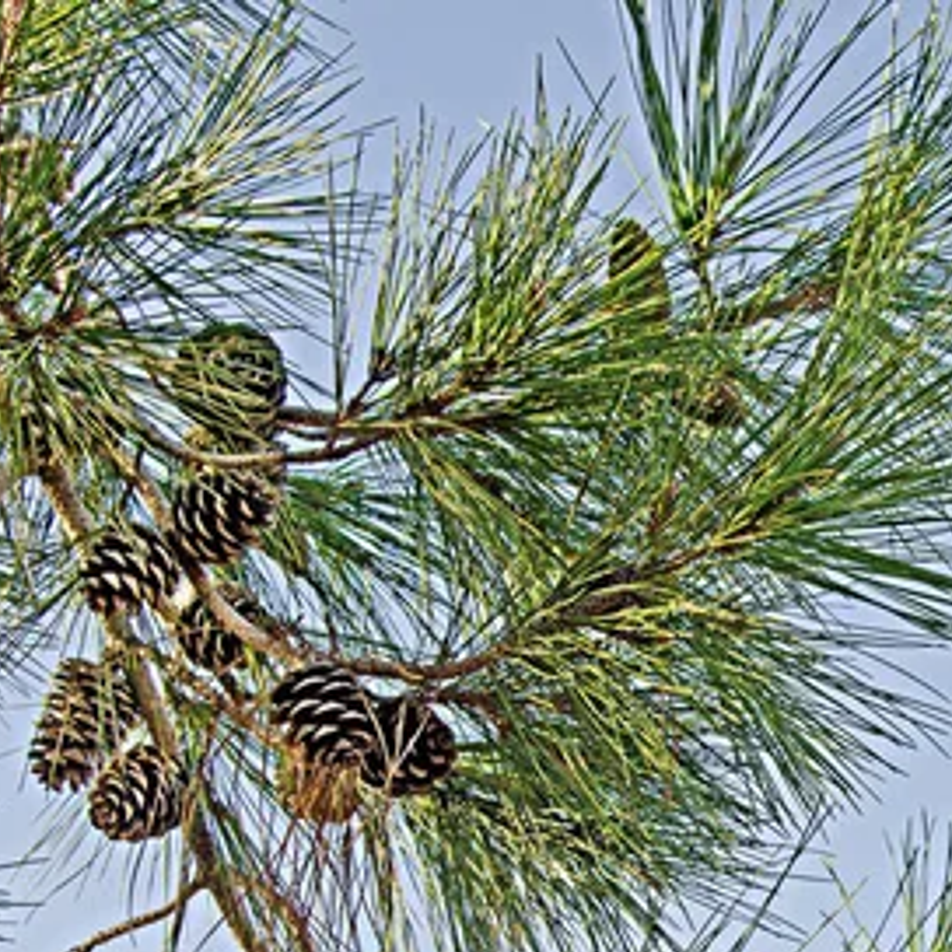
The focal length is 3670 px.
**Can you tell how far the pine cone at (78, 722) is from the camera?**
196.5 centimeters.

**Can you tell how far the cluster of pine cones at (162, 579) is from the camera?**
179.7 centimeters.

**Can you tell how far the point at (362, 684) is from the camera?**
177.2 centimeters.

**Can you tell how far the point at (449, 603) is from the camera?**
178.0 centimeters.

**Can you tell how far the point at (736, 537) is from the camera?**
167.1 centimeters.

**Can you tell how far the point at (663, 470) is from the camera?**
169.1 centimeters.

